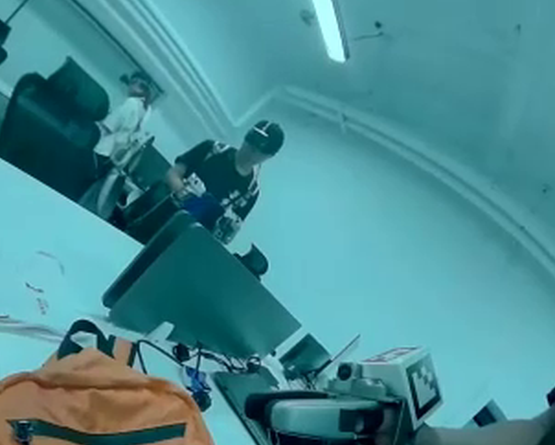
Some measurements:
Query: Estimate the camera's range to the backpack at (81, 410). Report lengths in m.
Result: roughly 0.14m
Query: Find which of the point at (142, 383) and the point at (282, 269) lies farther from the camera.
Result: the point at (282, 269)
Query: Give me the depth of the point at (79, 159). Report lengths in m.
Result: roughly 1.19m
